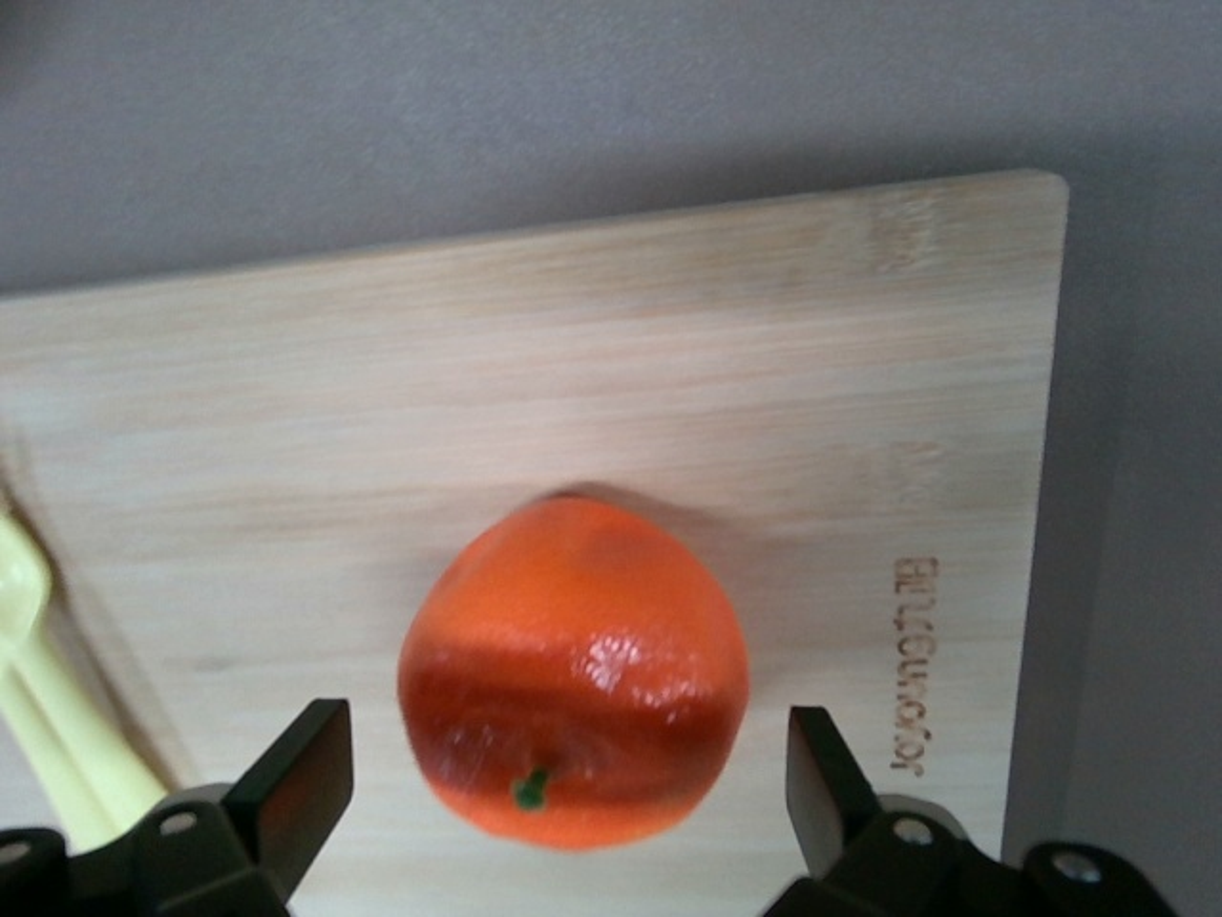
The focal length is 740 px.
What width must the gripper clear to close on the orange?
[A] 3.2 cm
[B] 1.5 cm
[C] 15.5 cm
[D] 7.0 cm
Answer: D
How much distance separates the camera from the orange?
[A] 13.7 cm
[B] 19.9 cm
[C] 29.1 cm
Answer: A
